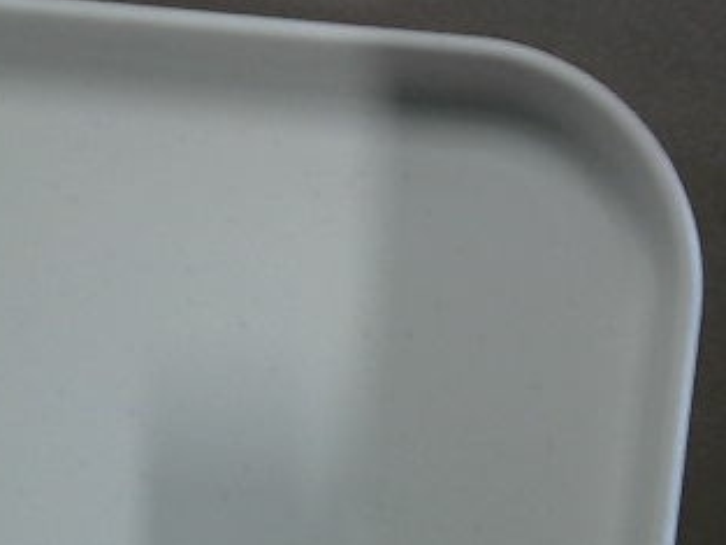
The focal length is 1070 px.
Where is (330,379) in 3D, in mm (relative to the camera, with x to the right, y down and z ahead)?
(-5, 16, 161)

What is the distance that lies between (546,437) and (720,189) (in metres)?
0.044

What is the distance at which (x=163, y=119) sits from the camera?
167 millimetres

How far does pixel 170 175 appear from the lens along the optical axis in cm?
16.7

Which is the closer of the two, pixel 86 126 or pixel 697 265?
pixel 697 265

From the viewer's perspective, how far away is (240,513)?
0.164 meters

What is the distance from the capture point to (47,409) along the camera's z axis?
17.0 centimetres

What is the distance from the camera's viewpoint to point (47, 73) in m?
0.171

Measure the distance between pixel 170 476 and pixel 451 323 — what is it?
48 millimetres

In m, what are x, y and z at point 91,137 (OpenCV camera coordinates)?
(-0.041, -0.021, 0.169)

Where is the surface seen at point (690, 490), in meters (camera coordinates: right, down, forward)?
(0.047, 0.031, 0.150)

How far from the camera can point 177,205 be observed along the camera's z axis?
16.6 cm

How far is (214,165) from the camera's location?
16.6cm

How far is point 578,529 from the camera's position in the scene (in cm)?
15.5

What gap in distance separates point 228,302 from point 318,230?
1.7 cm

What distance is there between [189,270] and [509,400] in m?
0.052

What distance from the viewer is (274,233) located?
6.44 inches

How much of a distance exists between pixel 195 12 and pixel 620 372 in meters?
0.083

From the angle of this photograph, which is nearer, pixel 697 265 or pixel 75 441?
pixel 697 265

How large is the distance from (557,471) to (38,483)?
78 millimetres
